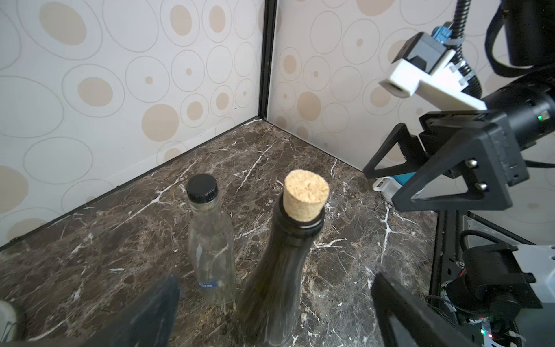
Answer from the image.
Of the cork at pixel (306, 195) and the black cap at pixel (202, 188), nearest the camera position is the cork.
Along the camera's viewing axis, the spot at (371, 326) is 35.5 centimeters out.
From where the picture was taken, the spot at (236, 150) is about 66.1 centimeters away.
